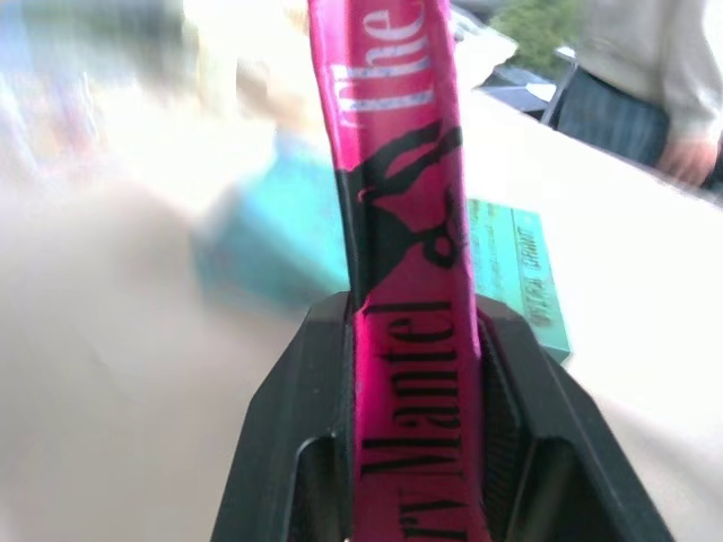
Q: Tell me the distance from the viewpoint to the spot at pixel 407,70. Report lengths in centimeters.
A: 7 cm
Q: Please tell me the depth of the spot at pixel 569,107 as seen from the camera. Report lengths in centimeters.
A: 93 cm
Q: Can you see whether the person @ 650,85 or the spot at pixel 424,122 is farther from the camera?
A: the person @ 650,85
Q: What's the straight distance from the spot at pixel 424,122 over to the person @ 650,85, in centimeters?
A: 99 cm
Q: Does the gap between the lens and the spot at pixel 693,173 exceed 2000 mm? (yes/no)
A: no
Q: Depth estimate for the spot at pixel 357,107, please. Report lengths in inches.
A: 3 in
